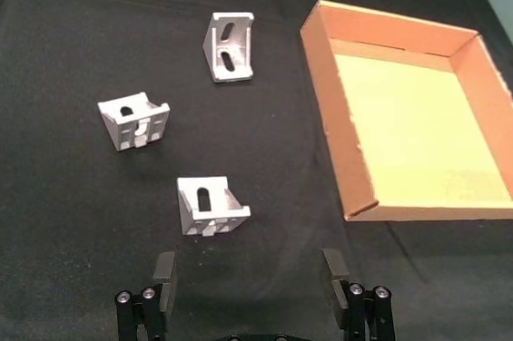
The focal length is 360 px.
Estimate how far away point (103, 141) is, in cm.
25.3
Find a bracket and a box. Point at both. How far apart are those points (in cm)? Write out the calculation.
Bracket: at (227, 41), depth ≈ 31.3 cm
Box: at (413, 95), depth ≈ 37.0 cm
Gap across the image ≈ 19.9 cm
Depth gap = 37.0 - 31.3 = 5.7 cm
Distance = sqrt(gap across the image^2 + depth gap^2) = sqrt(19.9^2 + 5.7^2) = 20.7 cm
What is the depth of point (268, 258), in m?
0.248
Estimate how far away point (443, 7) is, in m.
0.472
